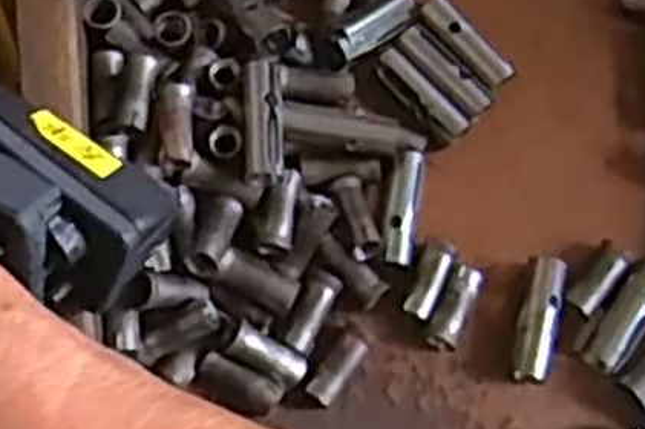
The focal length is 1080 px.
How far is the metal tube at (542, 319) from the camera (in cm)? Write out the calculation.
Edges: (548, 256), (528, 383)
True size ≈ 3.8 cm
Size in pixels = √((548 − 528)² + (383 − 256)²) = 129 px
Distance from the camera = focal length × true size ÷ size in pixels = 1080 × 3.8 ÷ 129 = 31.8 cm
